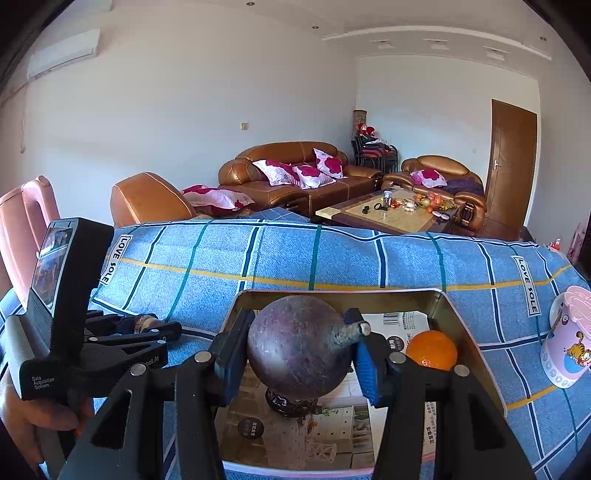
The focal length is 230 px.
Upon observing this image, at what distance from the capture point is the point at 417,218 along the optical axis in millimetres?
1408

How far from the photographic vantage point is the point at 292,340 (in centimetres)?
8.4

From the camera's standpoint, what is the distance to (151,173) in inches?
41.48

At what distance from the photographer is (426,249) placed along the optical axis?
0.817 feet

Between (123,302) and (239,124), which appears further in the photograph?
(239,124)

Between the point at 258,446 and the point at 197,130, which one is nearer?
the point at 258,446

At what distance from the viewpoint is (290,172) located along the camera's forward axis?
221.6 centimetres

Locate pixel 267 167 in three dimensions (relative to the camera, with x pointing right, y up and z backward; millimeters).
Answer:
(-308, 873, -2153)

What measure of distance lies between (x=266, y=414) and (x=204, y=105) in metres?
2.636

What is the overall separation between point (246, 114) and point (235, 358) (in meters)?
2.861

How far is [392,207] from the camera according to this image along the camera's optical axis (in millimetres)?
1587

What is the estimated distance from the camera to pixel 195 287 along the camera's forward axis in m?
0.255

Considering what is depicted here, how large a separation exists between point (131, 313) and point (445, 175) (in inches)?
149.58

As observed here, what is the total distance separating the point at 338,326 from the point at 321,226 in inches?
8.17

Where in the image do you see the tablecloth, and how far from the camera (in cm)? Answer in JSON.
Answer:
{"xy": [332, 254], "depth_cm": 25.9}

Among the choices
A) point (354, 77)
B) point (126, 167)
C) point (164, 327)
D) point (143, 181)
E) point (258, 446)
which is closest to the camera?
point (258, 446)

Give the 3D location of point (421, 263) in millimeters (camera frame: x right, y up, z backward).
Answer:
(148, -10, -243)

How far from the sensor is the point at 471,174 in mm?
2578
